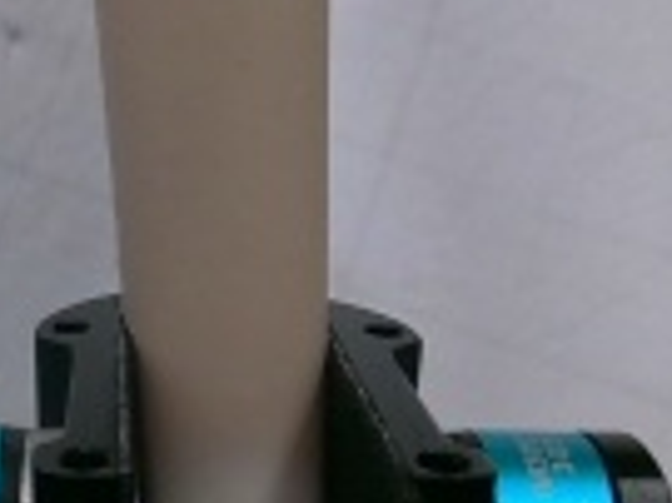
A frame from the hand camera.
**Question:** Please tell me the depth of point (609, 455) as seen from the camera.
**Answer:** About 8.3 centimetres from the camera.

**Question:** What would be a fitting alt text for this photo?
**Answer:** A beige upright piece stands between black gripper parts above a pale, faintly marked surface.

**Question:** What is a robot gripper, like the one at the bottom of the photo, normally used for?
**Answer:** It is used to grasp and hold objects so they can be moved.

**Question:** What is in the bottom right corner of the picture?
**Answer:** A shiny blue and black cylindrical part

